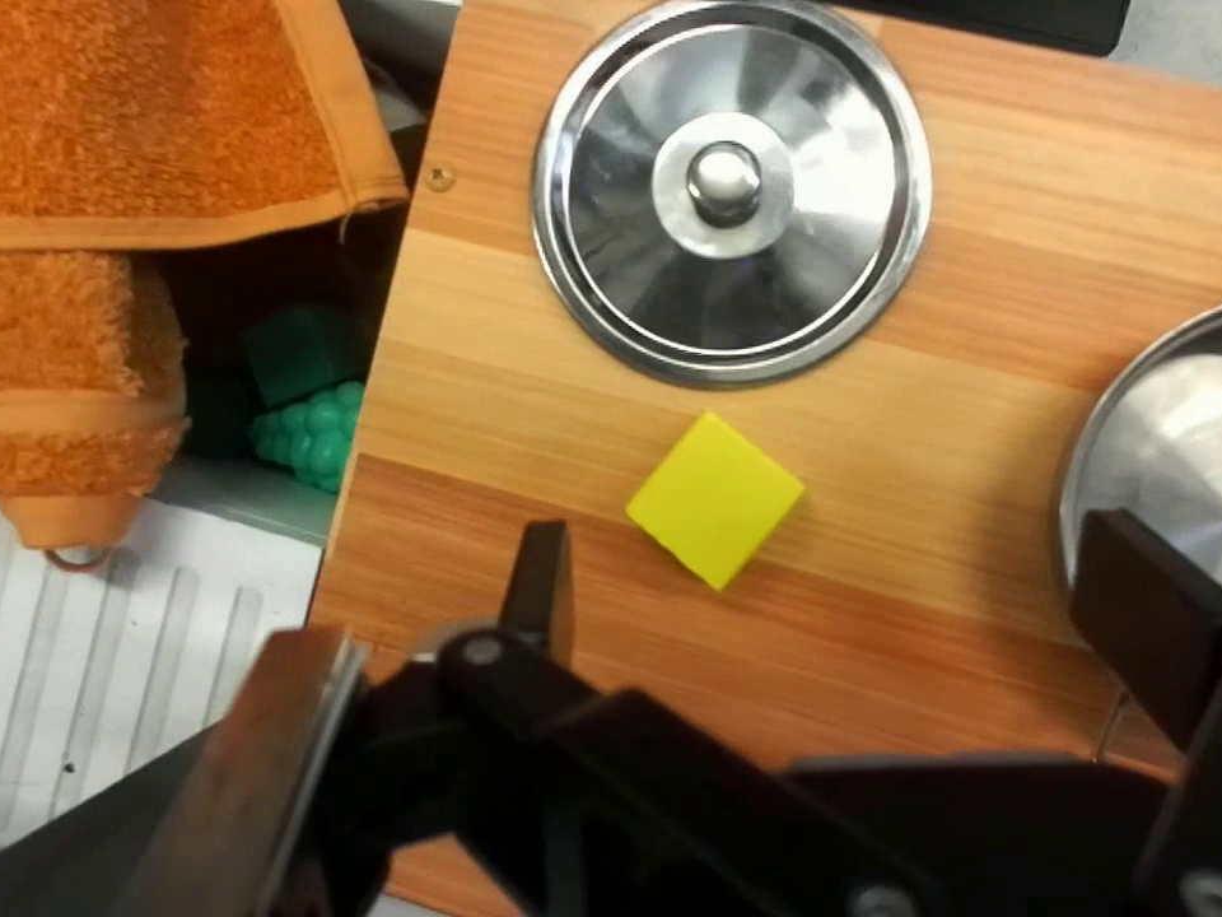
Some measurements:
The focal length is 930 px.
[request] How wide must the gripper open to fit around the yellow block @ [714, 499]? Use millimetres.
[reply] 33 mm
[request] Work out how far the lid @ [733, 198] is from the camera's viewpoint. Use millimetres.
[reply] 250 mm
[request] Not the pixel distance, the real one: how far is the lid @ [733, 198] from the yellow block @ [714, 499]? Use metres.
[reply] 0.082 m
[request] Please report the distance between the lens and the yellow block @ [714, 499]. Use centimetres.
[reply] 23.6 cm
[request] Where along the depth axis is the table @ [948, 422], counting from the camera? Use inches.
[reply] 10.0 in
